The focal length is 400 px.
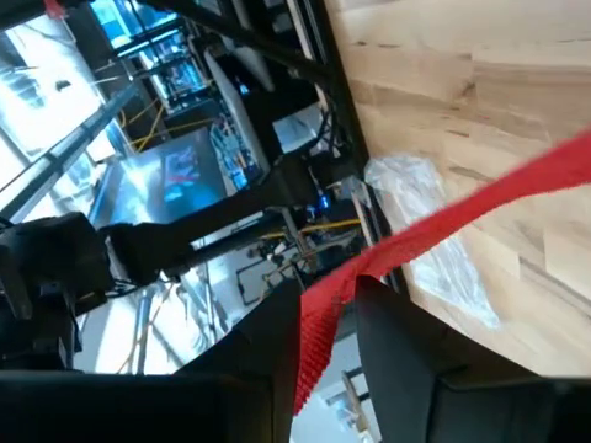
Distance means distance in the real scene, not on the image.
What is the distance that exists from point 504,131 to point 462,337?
28.8 cm

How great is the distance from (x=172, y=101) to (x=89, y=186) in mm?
1382

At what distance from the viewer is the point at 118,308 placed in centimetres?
444.4

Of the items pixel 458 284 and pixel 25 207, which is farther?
pixel 25 207

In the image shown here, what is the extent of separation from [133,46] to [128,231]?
4661 millimetres

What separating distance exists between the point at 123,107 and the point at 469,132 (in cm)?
500.5

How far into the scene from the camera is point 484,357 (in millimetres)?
62

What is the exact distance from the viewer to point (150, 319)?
4691 mm

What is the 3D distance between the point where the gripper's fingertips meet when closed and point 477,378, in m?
0.056

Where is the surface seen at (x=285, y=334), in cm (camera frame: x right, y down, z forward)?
(-0.2, 2.0, 7.1)

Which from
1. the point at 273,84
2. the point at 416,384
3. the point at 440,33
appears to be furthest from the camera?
the point at 273,84

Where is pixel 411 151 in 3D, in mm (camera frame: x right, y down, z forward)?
(142, -85, 488)

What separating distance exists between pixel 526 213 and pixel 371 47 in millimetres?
262

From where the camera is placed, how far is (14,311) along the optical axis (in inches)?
6.03

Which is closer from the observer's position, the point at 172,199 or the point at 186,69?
the point at 172,199

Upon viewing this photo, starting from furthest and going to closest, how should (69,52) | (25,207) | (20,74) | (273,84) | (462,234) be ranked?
(69,52) → (20,74) → (25,207) → (273,84) → (462,234)

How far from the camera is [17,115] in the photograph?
152.13 inches

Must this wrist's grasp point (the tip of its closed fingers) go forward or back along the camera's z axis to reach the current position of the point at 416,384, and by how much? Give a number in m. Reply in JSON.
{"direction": "back", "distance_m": 0.043}

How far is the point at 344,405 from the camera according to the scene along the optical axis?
4.707 metres

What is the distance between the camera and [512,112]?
29.0 cm

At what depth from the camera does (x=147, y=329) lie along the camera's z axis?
4.514 metres

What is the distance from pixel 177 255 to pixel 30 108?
4.370 meters

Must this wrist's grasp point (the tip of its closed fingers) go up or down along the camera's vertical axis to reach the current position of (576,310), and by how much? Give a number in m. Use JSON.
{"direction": "down", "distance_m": 0.052}

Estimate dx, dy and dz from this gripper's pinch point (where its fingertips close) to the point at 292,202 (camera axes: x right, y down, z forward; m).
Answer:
(-0.015, -0.050, 0.519)

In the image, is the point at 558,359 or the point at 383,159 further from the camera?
the point at 383,159

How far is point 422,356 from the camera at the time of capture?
0.210 ft

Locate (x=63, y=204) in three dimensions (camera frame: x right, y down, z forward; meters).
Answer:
(-2.444, -0.175, 4.168)
